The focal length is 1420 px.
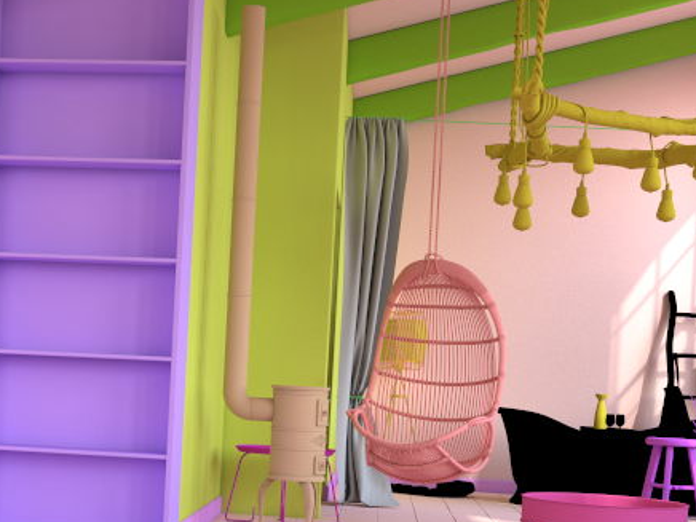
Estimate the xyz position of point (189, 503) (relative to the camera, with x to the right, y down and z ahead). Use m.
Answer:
(-0.83, 1.27, 7.33)

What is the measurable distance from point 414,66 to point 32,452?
14.6 feet

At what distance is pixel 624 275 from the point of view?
12133mm

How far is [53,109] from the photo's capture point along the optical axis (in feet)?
23.1

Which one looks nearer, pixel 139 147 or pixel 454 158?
pixel 139 147

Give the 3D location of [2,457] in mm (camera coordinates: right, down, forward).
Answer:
(-1725, 976, 6909)

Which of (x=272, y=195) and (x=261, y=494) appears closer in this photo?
(x=261, y=494)

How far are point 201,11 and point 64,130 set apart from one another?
89 centimetres

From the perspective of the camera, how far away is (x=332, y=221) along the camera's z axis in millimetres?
8949

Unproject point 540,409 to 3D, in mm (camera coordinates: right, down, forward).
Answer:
(1595, 1247, 12050)

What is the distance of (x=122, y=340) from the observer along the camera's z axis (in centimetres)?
695

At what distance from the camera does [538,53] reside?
24.0 feet

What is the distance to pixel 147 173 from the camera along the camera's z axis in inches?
276

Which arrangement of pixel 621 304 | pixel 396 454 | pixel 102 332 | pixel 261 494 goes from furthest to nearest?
pixel 621 304
pixel 396 454
pixel 261 494
pixel 102 332

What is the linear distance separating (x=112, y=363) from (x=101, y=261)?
0.52 m

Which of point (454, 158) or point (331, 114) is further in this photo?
point (454, 158)

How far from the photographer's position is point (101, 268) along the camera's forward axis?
6980 millimetres

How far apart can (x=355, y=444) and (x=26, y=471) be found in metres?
3.55

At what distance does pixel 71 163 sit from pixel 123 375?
1.07 metres

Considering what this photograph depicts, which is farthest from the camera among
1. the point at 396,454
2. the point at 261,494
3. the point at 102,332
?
the point at 396,454

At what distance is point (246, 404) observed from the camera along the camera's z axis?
7.42 metres

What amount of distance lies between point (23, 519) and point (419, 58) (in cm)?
468

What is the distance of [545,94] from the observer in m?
7.24
